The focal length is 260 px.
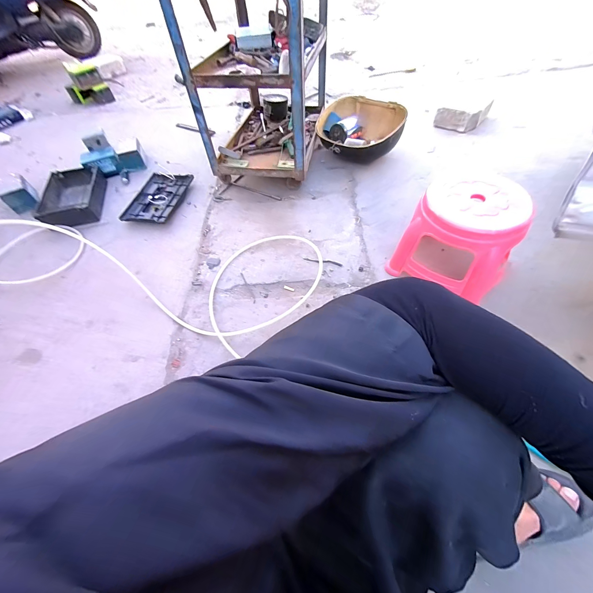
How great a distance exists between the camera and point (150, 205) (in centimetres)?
113.5

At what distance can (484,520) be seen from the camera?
6.67 inches

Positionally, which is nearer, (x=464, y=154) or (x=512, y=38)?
(x=464, y=154)

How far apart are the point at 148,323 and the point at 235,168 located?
70.7 centimetres

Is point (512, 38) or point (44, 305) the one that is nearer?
point (44, 305)

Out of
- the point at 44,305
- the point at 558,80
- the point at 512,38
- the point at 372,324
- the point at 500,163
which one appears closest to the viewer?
the point at 372,324

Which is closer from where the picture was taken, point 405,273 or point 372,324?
point 372,324

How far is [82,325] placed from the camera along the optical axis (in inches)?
32.60

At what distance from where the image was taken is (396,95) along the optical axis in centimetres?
146.8

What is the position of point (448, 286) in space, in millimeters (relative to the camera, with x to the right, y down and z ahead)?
(430, -27, 748)

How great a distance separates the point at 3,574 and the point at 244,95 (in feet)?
7.338

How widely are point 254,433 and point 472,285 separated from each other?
768 millimetres

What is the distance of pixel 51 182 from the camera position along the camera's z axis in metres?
1.152

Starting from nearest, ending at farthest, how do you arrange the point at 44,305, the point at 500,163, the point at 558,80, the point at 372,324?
the point at 372,324 < the point at 44,305 < the point at 500,163 < the point at 558,80

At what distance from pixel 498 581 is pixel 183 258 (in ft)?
3.729

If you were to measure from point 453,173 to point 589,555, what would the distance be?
3.797 ft

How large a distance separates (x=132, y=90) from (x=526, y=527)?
2757 mm

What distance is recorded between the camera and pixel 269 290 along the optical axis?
89.5 centimetres

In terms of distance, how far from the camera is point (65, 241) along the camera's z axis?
1.092m

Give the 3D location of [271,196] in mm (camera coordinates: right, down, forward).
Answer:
(-111, -444, 1171)

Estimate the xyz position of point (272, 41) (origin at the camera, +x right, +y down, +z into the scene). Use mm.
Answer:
(-92, -995, 1033)

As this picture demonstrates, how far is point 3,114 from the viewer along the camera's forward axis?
1581mm

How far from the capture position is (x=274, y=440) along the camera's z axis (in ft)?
0.434
